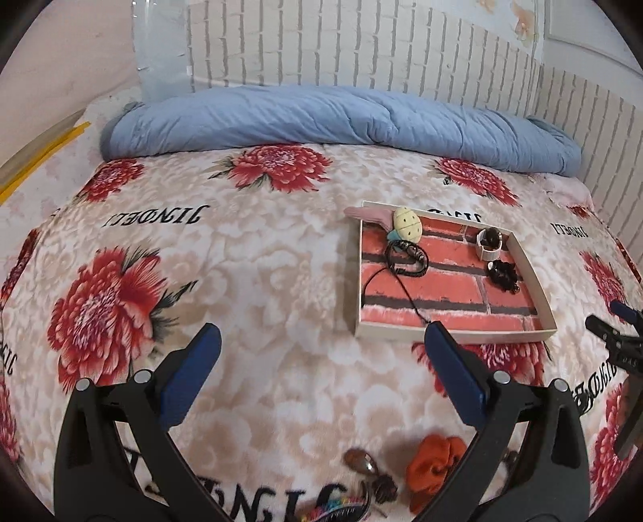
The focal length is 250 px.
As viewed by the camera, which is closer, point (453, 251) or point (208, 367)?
point (208, 367)

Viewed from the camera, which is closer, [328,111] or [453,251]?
[453,251]

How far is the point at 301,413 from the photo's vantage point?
0.208 meters

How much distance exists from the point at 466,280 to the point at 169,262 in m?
0.464

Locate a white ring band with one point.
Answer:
(488,247)

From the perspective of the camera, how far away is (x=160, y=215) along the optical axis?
417mm

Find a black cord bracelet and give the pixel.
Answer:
[407,260]

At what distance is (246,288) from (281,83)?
975mm

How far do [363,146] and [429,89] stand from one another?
62.8 cm

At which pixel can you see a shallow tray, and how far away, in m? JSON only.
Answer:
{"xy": [462, 301], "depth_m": 0.314}

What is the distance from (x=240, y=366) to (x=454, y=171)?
727 millimetres

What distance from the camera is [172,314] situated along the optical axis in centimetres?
27.2

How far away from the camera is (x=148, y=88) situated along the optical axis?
2.410ft

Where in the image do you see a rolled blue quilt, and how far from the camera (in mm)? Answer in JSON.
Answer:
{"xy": [342, 121], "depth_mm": 638}

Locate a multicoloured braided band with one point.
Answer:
(334, 510)

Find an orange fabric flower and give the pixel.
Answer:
(436, 468)

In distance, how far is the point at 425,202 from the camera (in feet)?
1.592

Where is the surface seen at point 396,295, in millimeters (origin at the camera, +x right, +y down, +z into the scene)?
(100, 53, 317)

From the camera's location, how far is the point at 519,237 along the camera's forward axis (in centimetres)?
42.9

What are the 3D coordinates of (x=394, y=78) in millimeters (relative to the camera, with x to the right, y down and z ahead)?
(328, -795, 871)

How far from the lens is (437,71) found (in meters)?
0.823

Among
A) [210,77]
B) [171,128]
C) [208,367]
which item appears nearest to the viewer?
[208,367]

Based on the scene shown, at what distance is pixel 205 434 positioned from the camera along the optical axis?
179 millimetres
